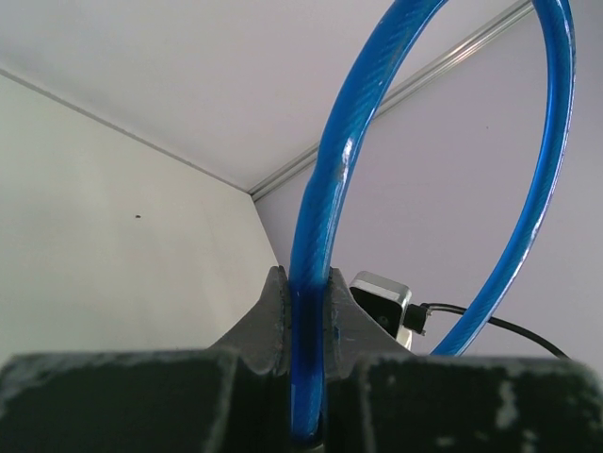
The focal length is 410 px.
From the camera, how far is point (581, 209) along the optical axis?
2.440ft

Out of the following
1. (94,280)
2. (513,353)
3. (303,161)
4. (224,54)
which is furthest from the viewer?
(303,161)

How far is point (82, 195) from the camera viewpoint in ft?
1.831

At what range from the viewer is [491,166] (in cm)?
84.0

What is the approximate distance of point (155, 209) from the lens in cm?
68.2

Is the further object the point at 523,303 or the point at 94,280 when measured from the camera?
the point at 523,303

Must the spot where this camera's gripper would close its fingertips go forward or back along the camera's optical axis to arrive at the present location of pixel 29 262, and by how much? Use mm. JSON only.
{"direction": "forward", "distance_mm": 291}

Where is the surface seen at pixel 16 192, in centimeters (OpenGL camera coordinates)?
(-32.9, 3.9, -47.5)

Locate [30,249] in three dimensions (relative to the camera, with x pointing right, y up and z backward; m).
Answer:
(-0.296, -0.025, -0.450)

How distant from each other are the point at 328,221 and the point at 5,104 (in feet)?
1.959

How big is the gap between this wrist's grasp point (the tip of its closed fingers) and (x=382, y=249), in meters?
0.783

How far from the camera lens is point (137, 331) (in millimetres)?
509

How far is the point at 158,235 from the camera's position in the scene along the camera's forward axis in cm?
64.9

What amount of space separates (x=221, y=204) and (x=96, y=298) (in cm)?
43.0

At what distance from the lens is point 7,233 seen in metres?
0.438

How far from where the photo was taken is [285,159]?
1020 mm

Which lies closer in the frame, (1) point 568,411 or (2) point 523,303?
(1) point 568,411

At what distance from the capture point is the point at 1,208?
44.8 cm

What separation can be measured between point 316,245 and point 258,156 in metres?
0.881

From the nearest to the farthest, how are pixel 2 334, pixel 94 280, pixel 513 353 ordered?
pixel 2 334 → pixel 94 280 → pixel 513 353

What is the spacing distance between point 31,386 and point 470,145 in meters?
0.941

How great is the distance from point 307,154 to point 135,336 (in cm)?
65.7

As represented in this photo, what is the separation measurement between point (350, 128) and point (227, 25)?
0.631 meters

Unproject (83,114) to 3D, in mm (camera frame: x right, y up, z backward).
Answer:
(-345, 177, -650)

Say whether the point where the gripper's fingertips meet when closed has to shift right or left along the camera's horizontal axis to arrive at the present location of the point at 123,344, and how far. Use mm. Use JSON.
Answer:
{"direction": "left", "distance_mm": 213}

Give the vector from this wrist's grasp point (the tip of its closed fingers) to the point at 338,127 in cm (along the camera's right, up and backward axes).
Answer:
(0.7, 4.5, 4.1)

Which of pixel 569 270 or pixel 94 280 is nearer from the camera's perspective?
pixel 94 280
